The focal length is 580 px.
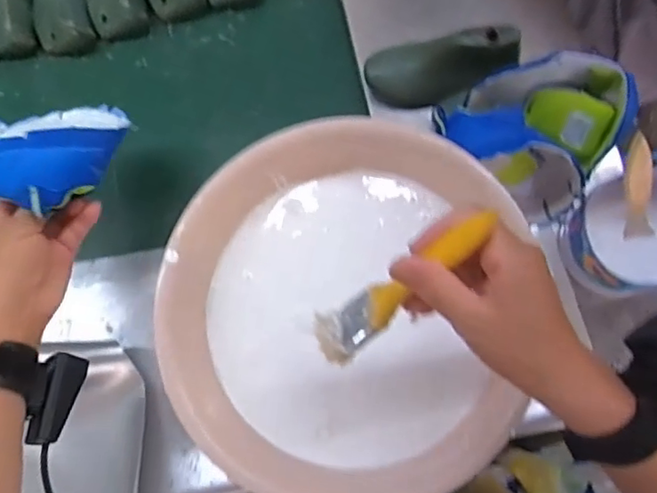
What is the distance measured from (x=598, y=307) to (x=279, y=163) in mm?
357

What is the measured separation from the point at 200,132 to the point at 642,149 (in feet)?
1.50

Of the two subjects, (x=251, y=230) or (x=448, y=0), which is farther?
(x=448, y=0)

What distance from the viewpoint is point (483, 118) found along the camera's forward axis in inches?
19.98

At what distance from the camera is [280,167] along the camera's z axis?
1.690 ft

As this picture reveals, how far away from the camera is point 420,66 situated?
0.59 metres

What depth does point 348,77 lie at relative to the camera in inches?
27.53

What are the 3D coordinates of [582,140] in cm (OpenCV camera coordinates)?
(24.4, -10.2, 53.7)

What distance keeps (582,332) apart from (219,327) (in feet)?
1.12

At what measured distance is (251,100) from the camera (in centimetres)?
65.5

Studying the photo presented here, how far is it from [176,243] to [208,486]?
0.24 meters

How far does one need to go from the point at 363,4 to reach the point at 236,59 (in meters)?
0.16

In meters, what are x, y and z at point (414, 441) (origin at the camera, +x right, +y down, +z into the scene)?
(0.076, 0.171, 0.500)

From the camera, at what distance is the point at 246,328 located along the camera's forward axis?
52.1cm

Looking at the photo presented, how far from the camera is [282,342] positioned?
51.8cm

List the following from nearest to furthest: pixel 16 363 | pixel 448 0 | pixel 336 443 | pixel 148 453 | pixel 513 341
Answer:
1. pixel 513 341
2. pixel 16 363
3. pixel 336 443
4. pixel 148 453
5. pixel 448 0

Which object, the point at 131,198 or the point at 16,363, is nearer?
the point at 16,363

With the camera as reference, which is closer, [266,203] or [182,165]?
[266,203]

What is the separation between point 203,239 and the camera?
502 mm

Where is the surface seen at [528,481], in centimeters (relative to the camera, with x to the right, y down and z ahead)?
(19.0, 22.3, 53.5)

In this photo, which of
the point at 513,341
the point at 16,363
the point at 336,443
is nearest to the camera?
the point at 513,341

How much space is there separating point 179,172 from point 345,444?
1.168 ft

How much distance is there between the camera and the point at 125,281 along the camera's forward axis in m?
0.62
